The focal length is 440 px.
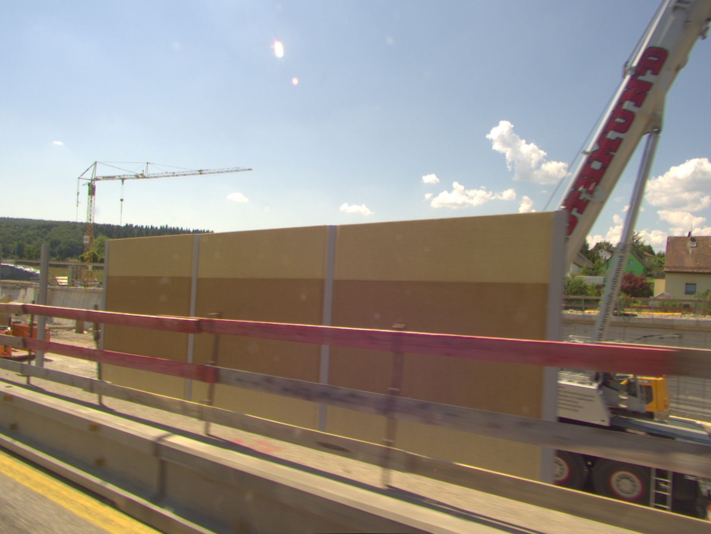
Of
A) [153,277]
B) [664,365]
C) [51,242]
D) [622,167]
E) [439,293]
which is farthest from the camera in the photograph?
[664,365]

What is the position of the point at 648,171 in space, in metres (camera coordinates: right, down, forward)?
(7.88, -2.46, 11.65)

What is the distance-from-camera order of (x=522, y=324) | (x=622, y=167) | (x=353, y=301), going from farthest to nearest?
(x=622, y=167) > (x=353, y=301) > (x=522, y=324)

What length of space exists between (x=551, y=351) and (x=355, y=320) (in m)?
4.14

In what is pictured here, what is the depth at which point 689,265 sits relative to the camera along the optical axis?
1992 inches

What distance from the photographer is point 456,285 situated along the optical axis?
339 inches

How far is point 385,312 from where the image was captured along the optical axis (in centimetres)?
948

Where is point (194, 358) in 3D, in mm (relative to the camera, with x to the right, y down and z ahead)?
(-4749, 2596, 12958)

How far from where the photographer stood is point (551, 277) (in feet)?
25.3

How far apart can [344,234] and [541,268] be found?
173 inches

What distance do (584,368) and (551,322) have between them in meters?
6.38

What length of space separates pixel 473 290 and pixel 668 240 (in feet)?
194

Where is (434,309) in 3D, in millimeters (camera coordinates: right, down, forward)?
(1609, 837, 8859)

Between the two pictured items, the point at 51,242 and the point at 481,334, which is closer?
the point at 481,334

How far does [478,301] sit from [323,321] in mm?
3810

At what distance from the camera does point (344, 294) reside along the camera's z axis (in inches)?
397

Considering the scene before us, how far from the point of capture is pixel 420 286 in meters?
9.06

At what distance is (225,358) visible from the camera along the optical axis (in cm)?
1211

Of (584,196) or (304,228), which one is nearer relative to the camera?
(304,228)

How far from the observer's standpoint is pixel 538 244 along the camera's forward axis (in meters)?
7.84

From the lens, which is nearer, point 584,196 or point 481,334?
point 481,334

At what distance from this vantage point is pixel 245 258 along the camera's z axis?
12.0 meters

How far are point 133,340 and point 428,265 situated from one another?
10.9 metres
